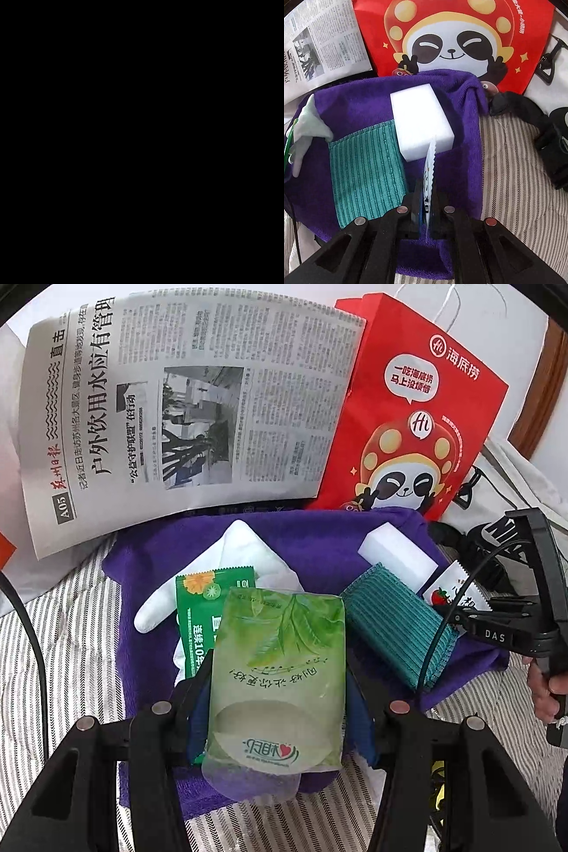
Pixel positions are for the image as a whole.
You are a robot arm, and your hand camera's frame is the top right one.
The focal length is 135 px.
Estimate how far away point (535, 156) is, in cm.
13.3
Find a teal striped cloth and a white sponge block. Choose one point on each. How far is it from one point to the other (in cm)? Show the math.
Teal striped cloth: at (366, 173), depth ≈ 12.2 cm
White sponge block: at (420, 124), depth ≈ 12.5 cm
Offset across the image ≈ 7.1 cm
Depth offset = 12.5 − 12.2 = 0.3 cm
Straight-line distance = √(offset across the image² + depth offset²) = √(7.1² + 0.3²) = 7.1 cm
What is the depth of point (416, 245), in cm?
10.3
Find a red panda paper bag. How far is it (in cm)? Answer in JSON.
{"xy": [455, 39], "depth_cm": 10.9}
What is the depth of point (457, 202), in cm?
11.6
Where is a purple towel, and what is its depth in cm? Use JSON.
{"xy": [361, 105], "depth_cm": 18.7}
